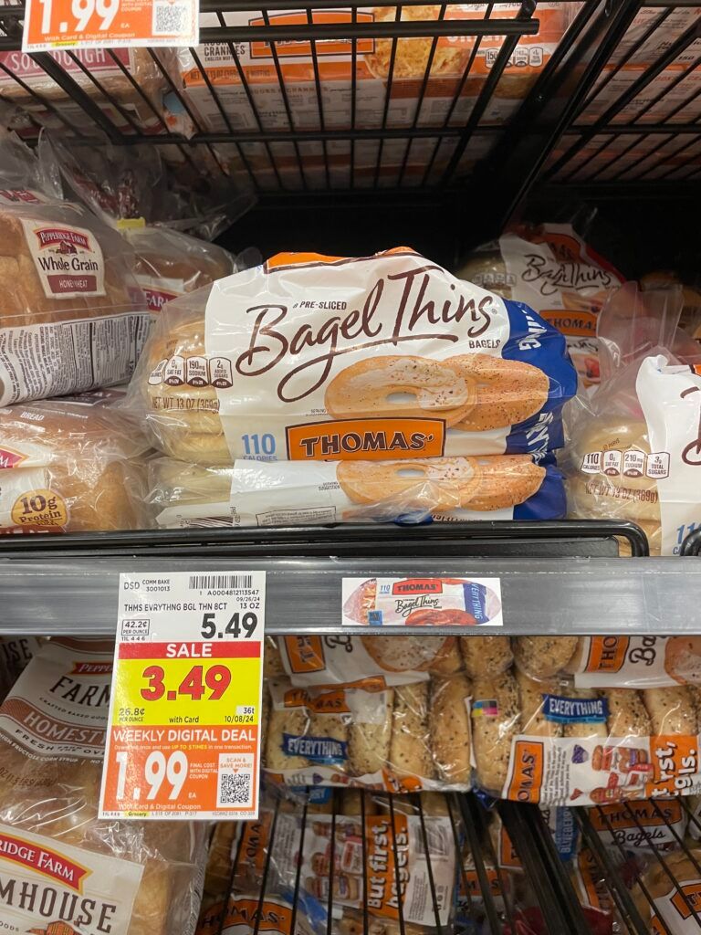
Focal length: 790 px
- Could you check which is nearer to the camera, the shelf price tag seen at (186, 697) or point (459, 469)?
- Pretty sure it's the shelf price tag seen at (186, 697).
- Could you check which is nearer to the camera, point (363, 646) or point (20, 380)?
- Pretty sure it's point (20, 380).
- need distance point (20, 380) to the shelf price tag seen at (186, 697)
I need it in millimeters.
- approx 213mm
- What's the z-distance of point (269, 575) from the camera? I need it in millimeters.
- Maybe 396mm.
